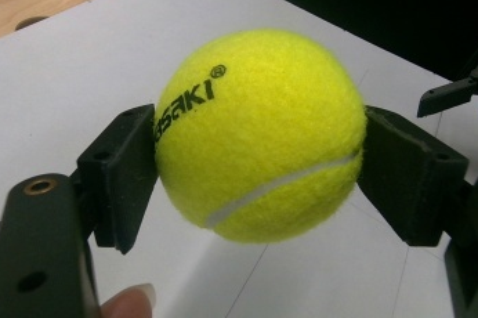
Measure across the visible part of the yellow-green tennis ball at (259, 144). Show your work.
Actual span ≈ 5.2 cm
Endpoints: (259, 31), (259, 241)
Apparent span = 241 − 31 = 210 px
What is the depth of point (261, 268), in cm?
19.8
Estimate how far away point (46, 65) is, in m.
0.264
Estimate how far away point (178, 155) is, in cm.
7.1
